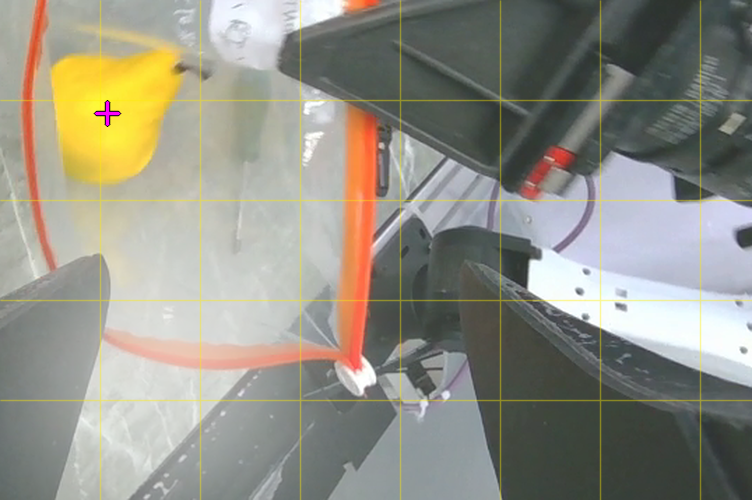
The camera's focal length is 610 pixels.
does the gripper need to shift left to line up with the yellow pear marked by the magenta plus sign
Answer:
yes
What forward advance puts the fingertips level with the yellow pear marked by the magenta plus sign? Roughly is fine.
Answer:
0.15 metres
